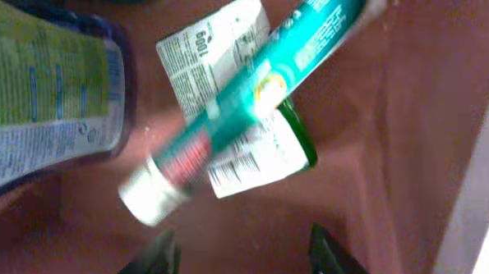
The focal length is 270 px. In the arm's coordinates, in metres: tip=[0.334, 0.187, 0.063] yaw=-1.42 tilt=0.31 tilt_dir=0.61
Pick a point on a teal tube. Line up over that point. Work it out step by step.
Teal tube: pixel (308, 37)
Spot straight below the gripper: (248, 185)
Error right in the picture ≈ 0.027 m
Error up in the picture ≈ 0.076 m
Picture right, in the arm's axes = (cos(yaw), sin(yaw)) = (cos(-1.42), sin(-1.42)) = (0.150, -0.989)
Picture up, in the arm's axes = (-sin(yaw), cos(yaw)) = (0.989, 0.150)
Move = error right × picture right + error up × picture up = 0.027 × (0.150, -0.989) + 0.076 × (0.989, 0.150) = (0.079, -0.015) m
Goal = tip + move = (0.334, 0.187) + (0.079, -0.015) = (0.413, 0.172) m
Length of the move = √(0.079² + (-0.015)²) = 0.080 m
Already lined up (within 0.02 m)? 0.080 ≥ 0.02, so no
